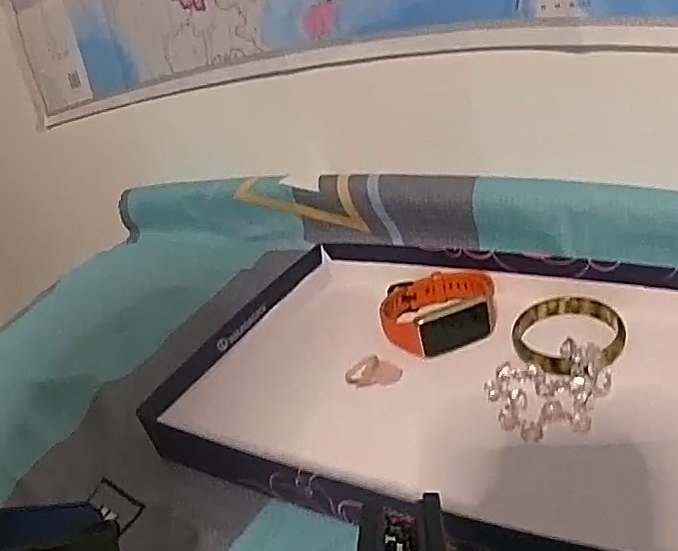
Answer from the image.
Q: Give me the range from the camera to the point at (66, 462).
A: 335 mm
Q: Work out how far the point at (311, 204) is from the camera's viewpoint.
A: 525 mm
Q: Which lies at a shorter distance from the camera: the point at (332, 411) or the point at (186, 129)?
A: The point at (332, 411)
